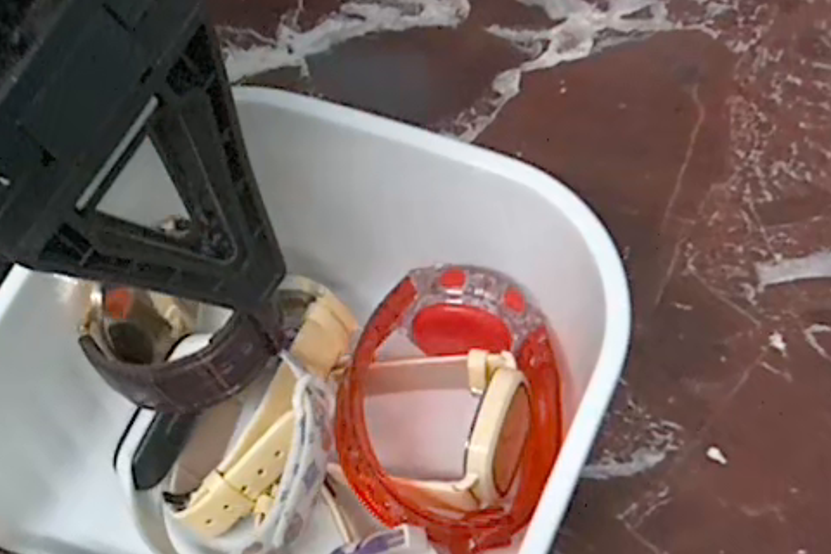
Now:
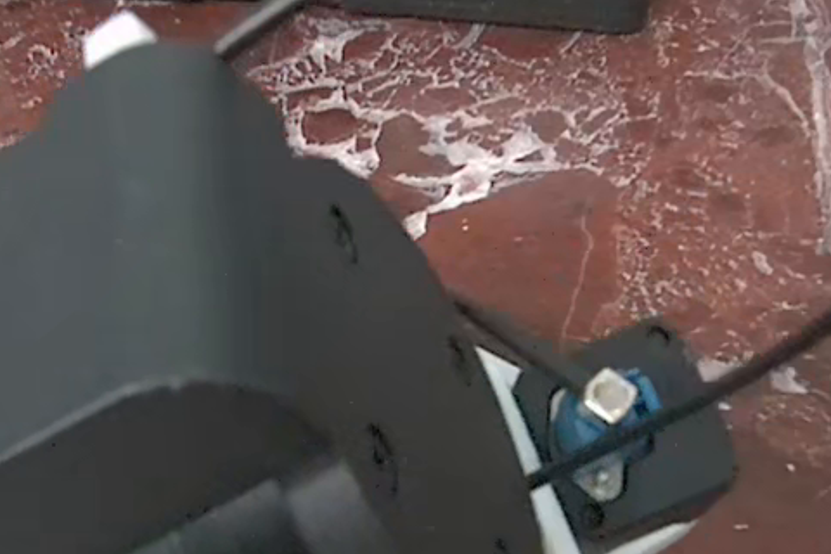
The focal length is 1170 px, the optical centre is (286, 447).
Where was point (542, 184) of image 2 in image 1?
[651, 45]
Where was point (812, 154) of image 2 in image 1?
out of view
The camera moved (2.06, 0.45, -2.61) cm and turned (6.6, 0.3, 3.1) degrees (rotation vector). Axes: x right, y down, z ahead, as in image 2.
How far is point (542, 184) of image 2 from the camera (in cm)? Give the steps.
Same point in image 1: (651, 45)
Lens distortion: small, but non-square pixels can throw off triangulation
Depth by eye ~ 44.3 cm
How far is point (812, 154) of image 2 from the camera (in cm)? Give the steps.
Same point in image 1: out of view, so can't triangulate
Depth by eye ~ 42.3 cm
